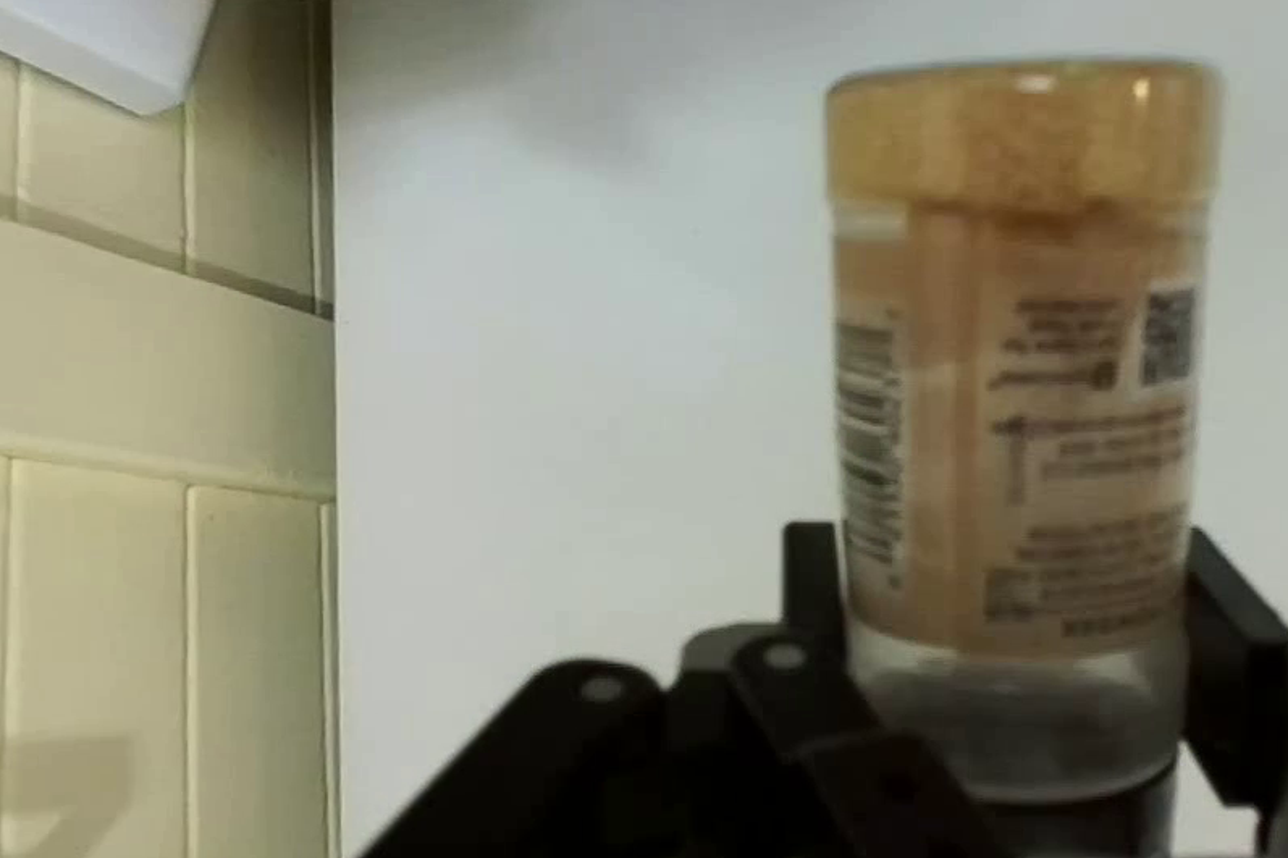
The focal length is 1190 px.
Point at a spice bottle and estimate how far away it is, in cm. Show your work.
Position in the image: (1020, 403)
Opposite edges: (1022, 62), (1022, 803)
Size in the image = 803 - 62 = 741 px
Real size ≈ 8.0 cm
Depth = focal length × real size / size in the image = 1190 × 8.0 / 741 = 12.8 cm
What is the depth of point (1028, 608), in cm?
13.0
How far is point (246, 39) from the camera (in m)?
0.655
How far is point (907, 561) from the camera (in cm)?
13.3
